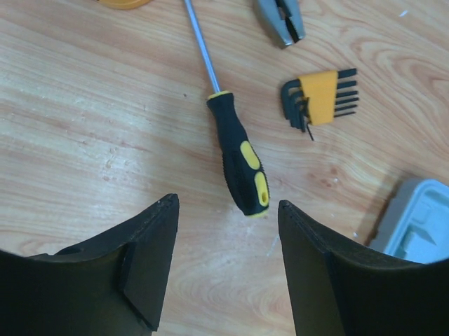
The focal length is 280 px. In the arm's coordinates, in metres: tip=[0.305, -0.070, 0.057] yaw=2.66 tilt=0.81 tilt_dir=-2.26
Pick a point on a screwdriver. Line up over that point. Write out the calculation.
Screwdriver: pixel (245, 176)
Where the gripper would land: (214, 191)
Offset right in the picture ~ 0.015 m
Offset up in the picture ~ 0.013 m
Picture right, in the arm's axes = (cos(yaw), sin(yaw)) = (cos(2.66), sin(2.66)) = (-0.886, 0.463)
Picture up, in the arm's axes = (-sin(yaw), cos(yaw)) = (-0.463, -0.886)
Move = offset right * picture right + offset up * picture up = 0.015 * (-0.886, 0.463) + 0.013 * (-0.463, -0.886) = (-0.019, -0.005) m
Target = tip + move = (0.305, -0.070) + (-0.019, -0.005) = (0.286, -0.075) m
Distance to move = sqrt((-0.019)**2 + (-0.005)**2) = 0.01965 m
Lined up before the move (within 0.02 m)? 0.01965 < 0.02, so yes
